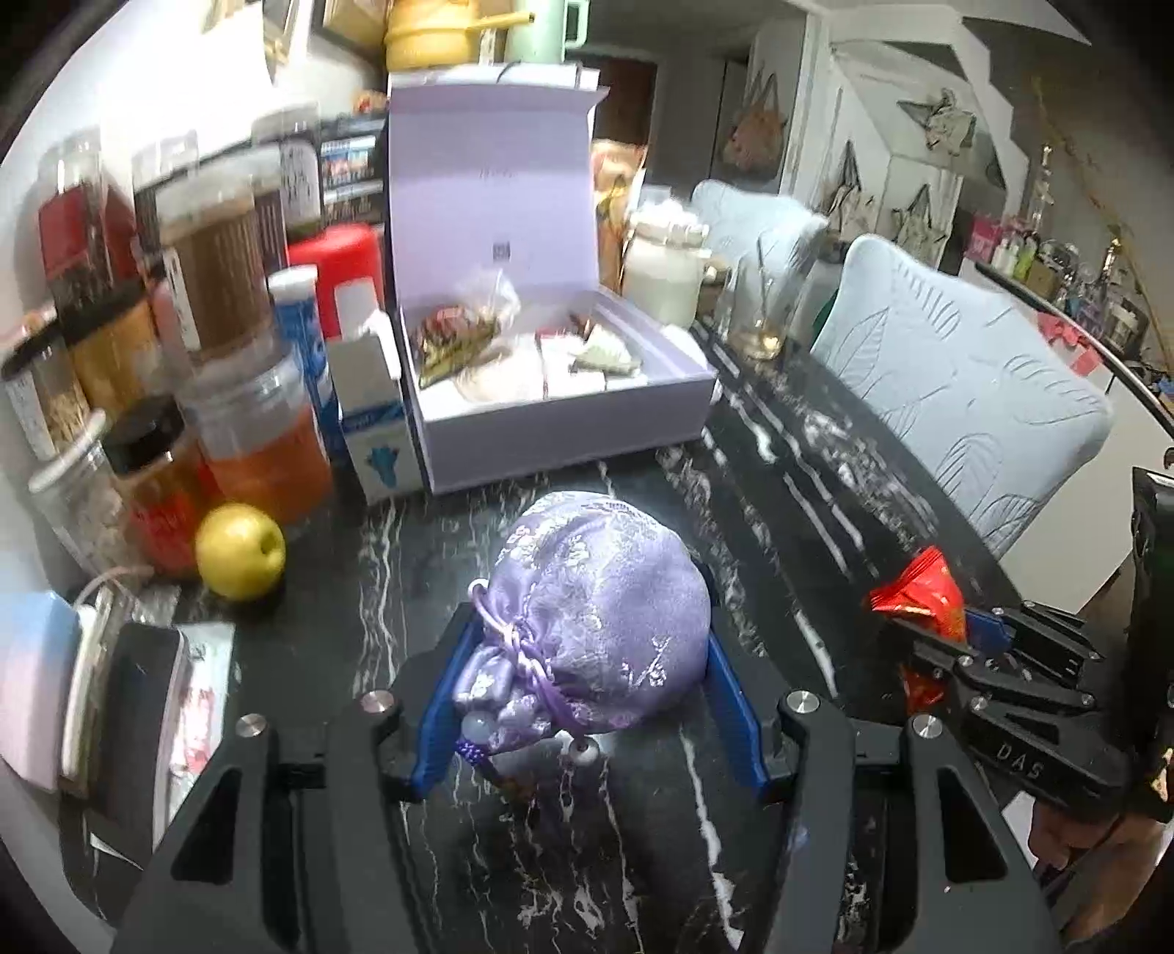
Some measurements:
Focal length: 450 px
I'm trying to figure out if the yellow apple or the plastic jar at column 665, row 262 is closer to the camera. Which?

the yellow apple

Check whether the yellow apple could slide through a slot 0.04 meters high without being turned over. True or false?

false

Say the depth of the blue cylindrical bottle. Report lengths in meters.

0.210 meters

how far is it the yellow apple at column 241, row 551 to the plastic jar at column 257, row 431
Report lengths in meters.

0.065 meters

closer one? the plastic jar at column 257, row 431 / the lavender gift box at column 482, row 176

the plastic jar

